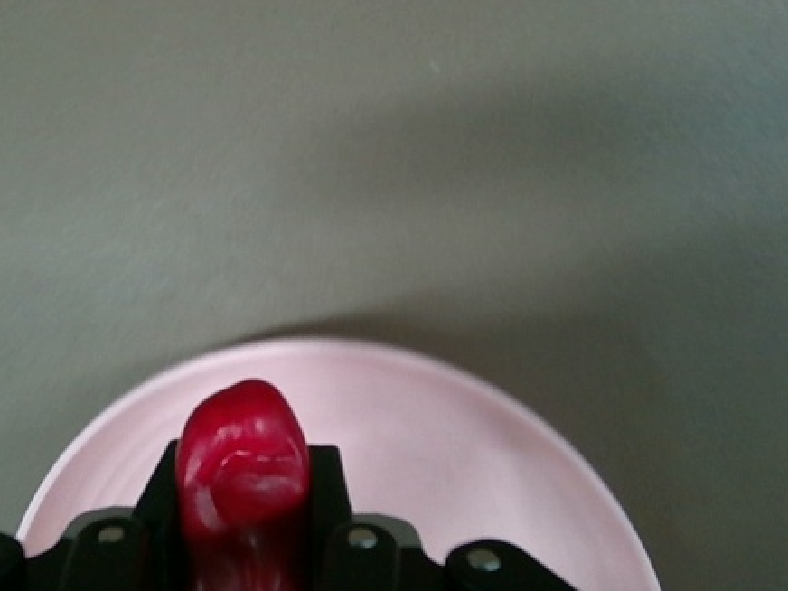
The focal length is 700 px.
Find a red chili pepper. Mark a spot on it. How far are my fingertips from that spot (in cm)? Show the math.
Where the fingertips would meet: pixel (252, 511), depth ≈ 16.4 cm
Red chili pepper: pixel (244, 463), depth ≈ 12.6 cm
Ahead = object depth − fingertip depth = 12.6 − 16.4 = -3.8 cm
Right of the fingertips ≈ 0.1 cm
Down from the fingertips ≈ -2.3 cm
Straight-line distance = √(ahead² + right² + down²) = √((-3.8)² + 0.1² + (-2.3)²) = 4.4 cm
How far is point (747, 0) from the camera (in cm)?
20.5
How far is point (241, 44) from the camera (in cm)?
22.4
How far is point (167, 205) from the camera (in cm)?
22.9
